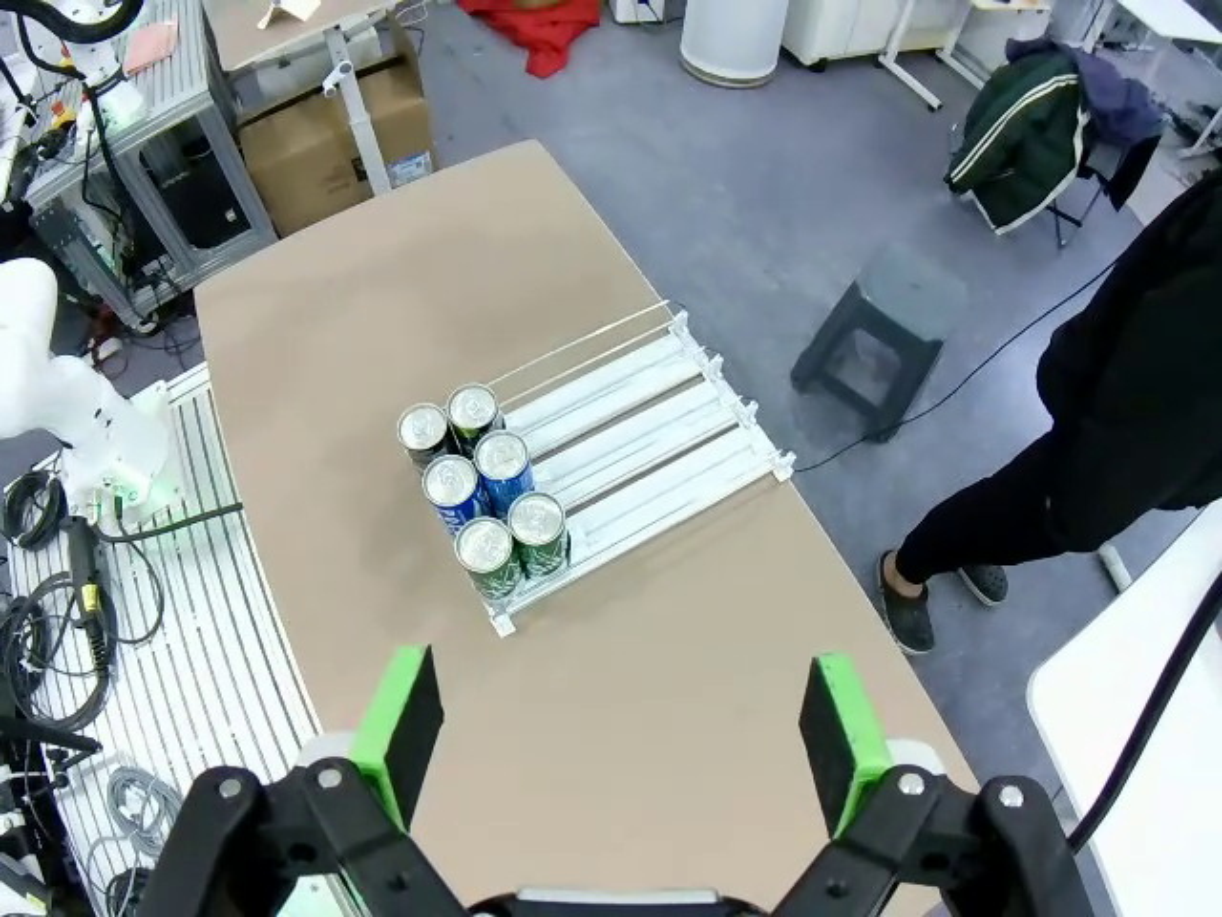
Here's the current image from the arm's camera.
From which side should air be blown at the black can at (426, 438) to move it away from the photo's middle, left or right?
right
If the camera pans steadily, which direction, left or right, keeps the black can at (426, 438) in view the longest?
left
